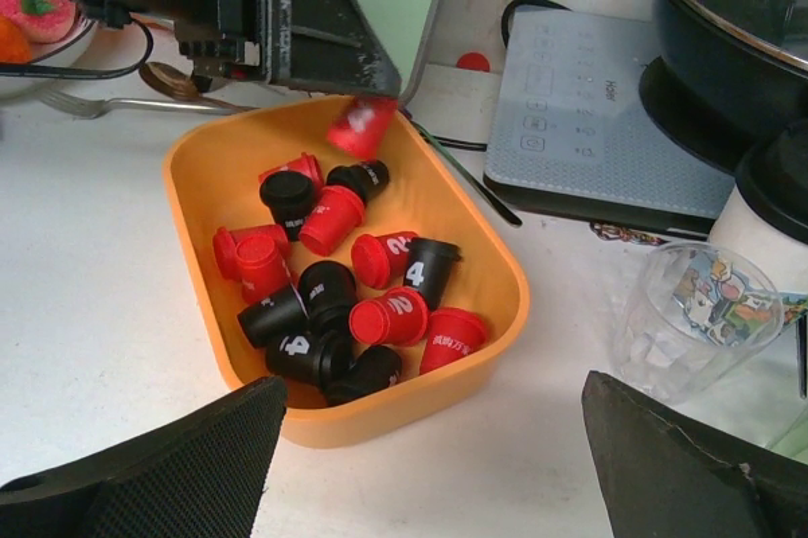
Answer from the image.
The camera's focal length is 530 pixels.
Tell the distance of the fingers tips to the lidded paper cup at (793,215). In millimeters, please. Approximately 224 millimeters
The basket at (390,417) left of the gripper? Yes
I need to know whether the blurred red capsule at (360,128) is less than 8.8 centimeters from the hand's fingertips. No
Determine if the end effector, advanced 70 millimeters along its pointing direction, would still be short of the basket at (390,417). No
